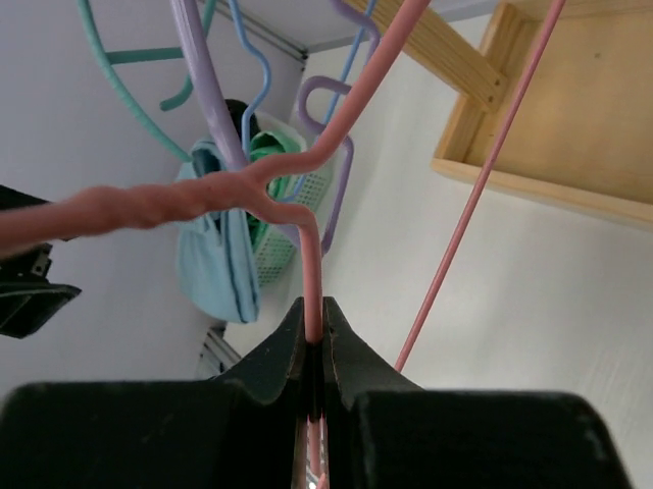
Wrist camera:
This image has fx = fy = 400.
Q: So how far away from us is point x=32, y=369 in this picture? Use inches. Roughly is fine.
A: Point x=32, y=369 lies at roughly 32in from the camera.
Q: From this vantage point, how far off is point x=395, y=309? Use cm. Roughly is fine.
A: From the viewpoint of this photo, point x=395, y=309 is 59cm away.
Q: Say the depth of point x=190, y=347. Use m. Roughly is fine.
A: Point x=190, y=347 is at a depth of 1.01m.
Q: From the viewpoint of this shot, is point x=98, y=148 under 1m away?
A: yes
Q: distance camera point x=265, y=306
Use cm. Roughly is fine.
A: From the viewpoint of this photo, point x=265, y=306 is 85cm away.
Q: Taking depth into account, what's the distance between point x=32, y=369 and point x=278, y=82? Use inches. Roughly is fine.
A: A straight line from point x=32, y=369 to point x=278, y=82 would be 33in long.
